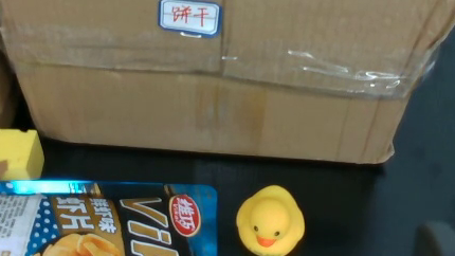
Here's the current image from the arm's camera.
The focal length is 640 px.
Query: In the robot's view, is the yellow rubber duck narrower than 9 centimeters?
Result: Yes
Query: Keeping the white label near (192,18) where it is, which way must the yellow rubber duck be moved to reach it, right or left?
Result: Left
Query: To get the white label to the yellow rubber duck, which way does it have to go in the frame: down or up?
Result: Down
